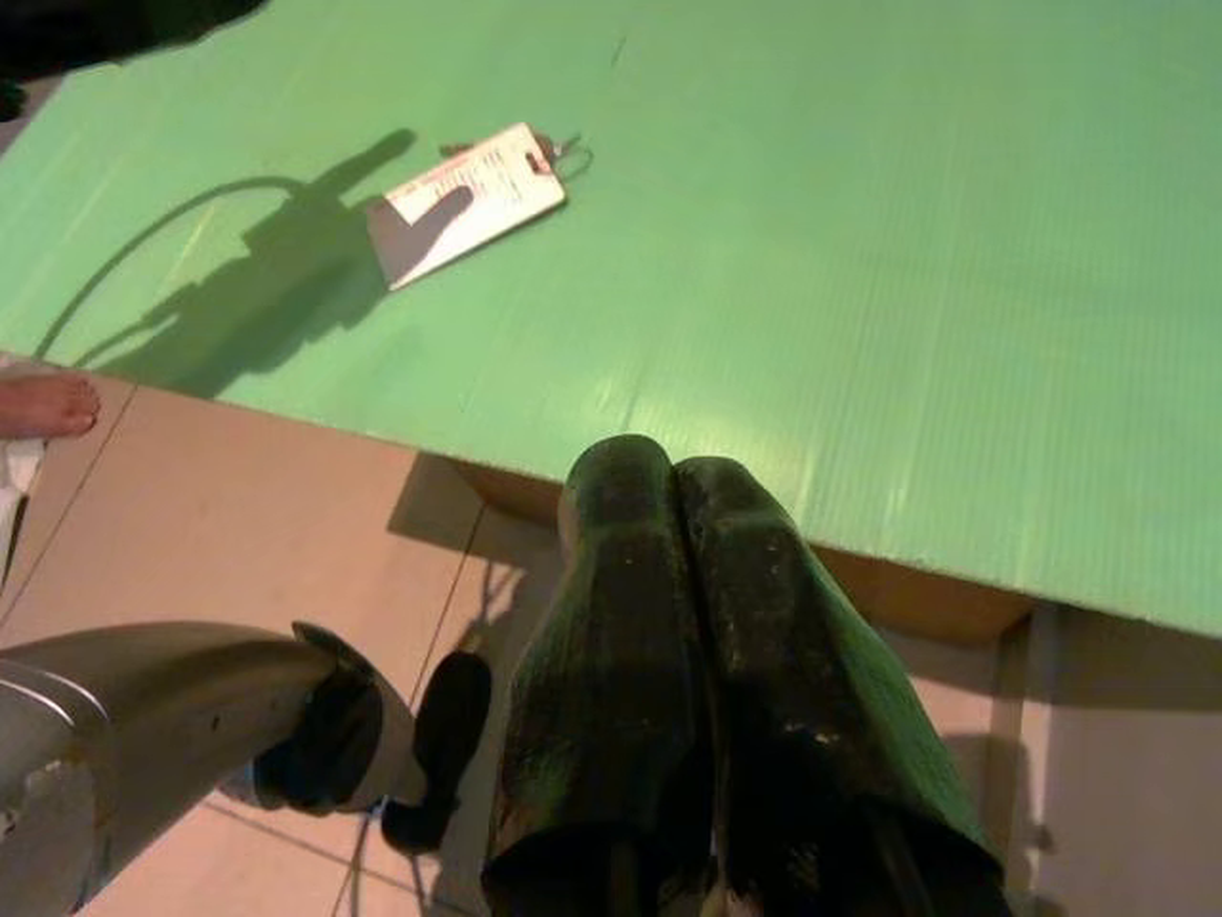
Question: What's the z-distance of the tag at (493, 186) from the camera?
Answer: 318 millimeters

